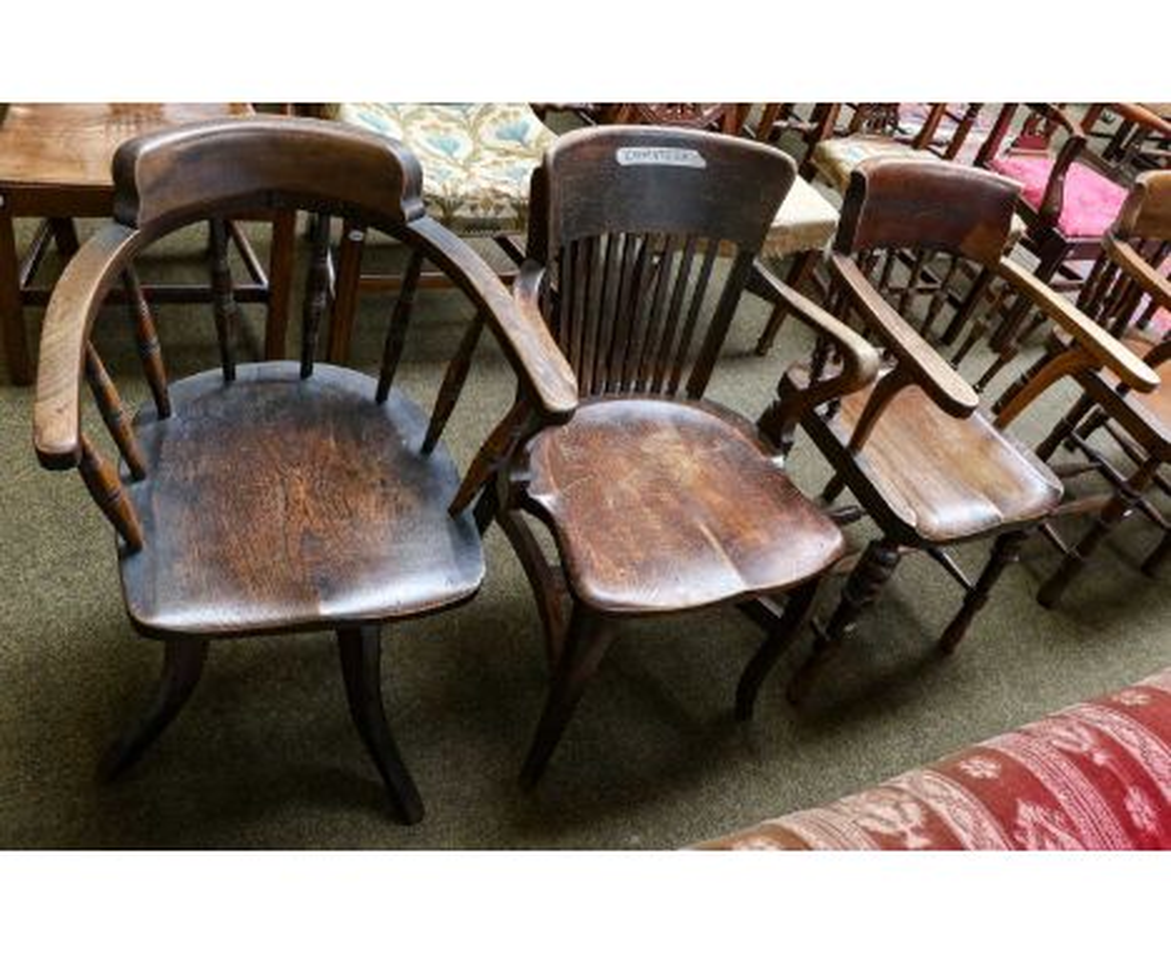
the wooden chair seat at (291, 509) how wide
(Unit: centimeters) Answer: Edge to edge, the wooden chair seat at (291, 509) spans 40.6 centimeters.
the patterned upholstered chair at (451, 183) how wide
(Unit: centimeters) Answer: Edge to edge, the patterned upholstered chair at (451, 183) spans 55.5 centimeters.
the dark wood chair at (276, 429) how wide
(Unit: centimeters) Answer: Edge to edge, the dark wood chair at (276, 429) spans 63.5 centimeters.
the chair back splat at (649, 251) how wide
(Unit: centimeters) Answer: Edge to edge, the chair back splat at (649, 251) spans 39.6 centimeters.
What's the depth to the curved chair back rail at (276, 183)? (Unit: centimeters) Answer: The z-distance from the camera to the curved chair back rail at (276, 183) is 146.4 centimeters.
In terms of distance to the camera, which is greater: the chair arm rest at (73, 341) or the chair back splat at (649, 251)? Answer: Of the two, the chair arm rest at (73, 341) and the chair back splat at (649, 251), the farther is the chair back splat.
